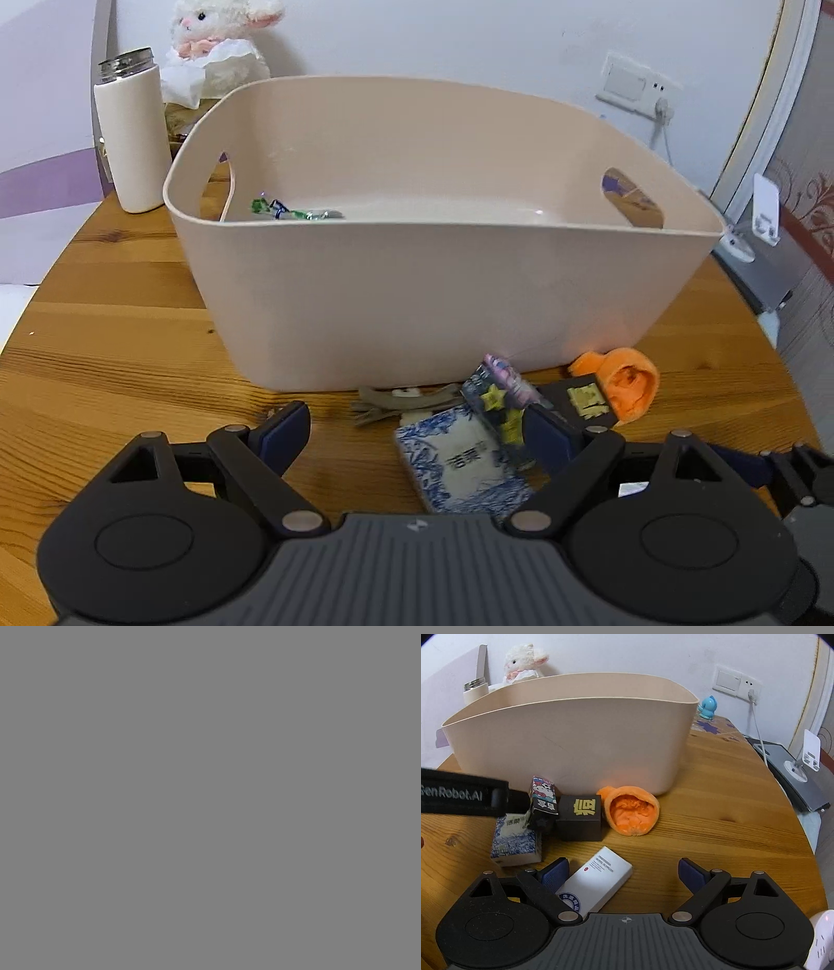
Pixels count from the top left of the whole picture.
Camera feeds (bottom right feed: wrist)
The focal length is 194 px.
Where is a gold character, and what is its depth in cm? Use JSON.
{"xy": [587, 807], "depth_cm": 17.0}
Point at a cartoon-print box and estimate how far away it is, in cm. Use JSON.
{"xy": [541, 799], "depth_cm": 15.8}
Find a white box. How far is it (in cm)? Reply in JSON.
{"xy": [596, 880], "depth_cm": 13.4}
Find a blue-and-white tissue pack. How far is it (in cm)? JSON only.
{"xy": [513, 841], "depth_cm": 15.1}
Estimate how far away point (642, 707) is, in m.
0.13
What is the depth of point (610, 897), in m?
0.15
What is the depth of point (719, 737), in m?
0.39
